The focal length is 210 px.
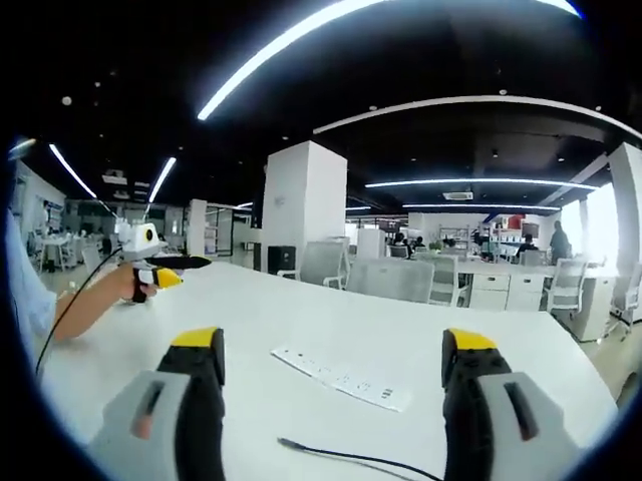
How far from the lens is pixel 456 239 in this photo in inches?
198.26

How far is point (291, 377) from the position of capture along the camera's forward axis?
327 mm

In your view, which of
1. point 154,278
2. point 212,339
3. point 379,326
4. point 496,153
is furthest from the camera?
point 496,153

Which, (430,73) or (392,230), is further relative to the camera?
(392,230)

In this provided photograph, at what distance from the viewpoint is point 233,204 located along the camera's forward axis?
19.674 ft

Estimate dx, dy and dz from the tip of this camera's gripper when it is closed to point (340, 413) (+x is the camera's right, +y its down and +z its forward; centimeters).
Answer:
(0.1, 19.9, 10.8)

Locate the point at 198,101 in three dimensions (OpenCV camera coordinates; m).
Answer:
(-1.831, -1.911, 1.990)

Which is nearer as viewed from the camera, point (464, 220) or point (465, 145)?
point (465, 145)

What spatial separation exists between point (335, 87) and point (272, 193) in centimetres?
209.1

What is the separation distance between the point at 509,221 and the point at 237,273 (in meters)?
6.320

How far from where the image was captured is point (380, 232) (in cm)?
258.6

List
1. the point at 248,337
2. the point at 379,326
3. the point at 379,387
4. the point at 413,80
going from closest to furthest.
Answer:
the point at 379,387
the point at 248,337
the point at 379,326
the point at 413,80

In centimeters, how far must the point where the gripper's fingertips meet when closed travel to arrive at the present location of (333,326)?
50.7

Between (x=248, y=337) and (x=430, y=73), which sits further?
(x=430, y=73)

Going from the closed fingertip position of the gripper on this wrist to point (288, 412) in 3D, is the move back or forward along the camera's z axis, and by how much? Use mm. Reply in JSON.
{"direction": "forward", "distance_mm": 103}

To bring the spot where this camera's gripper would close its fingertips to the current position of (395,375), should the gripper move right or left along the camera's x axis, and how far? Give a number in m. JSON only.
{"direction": "right", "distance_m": 0.111}

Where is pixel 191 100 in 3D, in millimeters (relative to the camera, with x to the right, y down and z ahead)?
(-1922, -1919, 1925)

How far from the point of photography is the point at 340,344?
0.477m

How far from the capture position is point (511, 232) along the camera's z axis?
13.376 ft

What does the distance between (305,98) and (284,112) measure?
0.427 m

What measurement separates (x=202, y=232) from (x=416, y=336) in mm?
6729

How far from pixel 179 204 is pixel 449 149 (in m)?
7.383

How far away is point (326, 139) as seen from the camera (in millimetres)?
3444

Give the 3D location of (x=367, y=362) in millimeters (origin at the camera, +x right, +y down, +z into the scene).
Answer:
(75, 256, 391)

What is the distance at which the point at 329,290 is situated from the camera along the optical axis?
1054 mm

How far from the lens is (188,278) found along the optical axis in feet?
3.387

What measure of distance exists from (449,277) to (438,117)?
2291 millimetres
